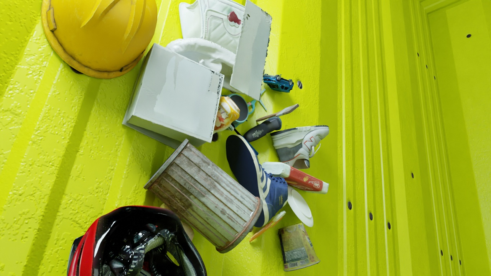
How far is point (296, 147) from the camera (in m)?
1.014
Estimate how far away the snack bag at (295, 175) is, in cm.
99.7
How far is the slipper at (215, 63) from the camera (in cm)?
82.1
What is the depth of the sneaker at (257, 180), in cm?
88.0
